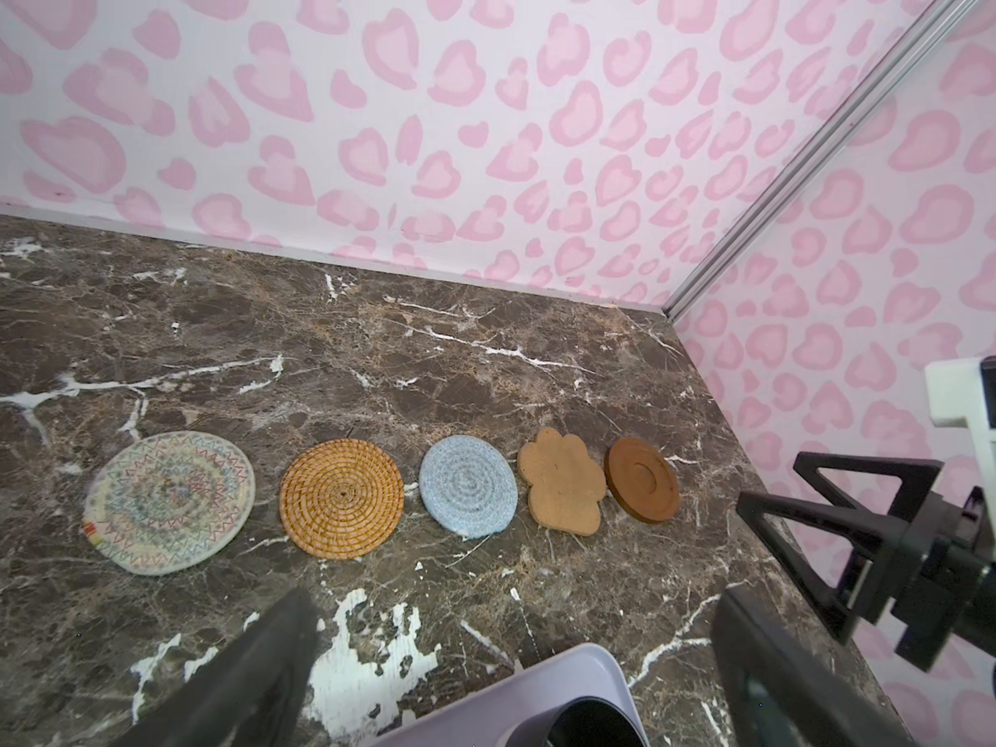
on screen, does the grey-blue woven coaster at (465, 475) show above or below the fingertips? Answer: above
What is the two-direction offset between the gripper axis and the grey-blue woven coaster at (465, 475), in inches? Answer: left 1.7 in / down 7.9 in
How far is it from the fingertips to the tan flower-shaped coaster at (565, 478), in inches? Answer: 16.1 in
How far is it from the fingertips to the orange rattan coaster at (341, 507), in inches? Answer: 12.7 in
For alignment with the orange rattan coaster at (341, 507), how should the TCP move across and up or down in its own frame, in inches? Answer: left 5.8 in / down 7.1 in
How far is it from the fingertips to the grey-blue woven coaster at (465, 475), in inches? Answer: 13.9 in
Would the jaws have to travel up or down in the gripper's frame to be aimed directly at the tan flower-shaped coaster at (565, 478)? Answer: down
